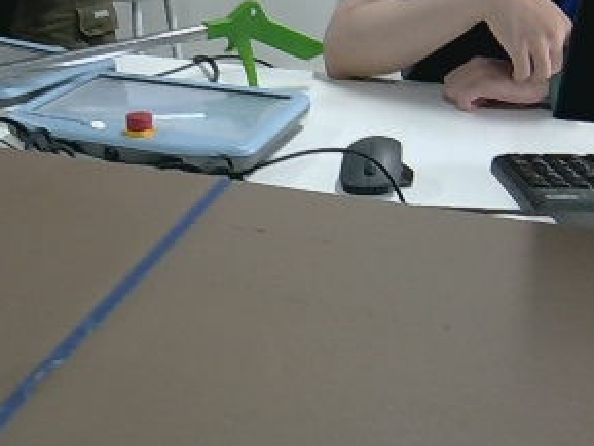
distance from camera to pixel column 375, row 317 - 51.5 centimetres
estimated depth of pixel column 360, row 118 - 115.1 centimetres
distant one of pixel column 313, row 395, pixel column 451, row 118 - pixel column 451, row 118
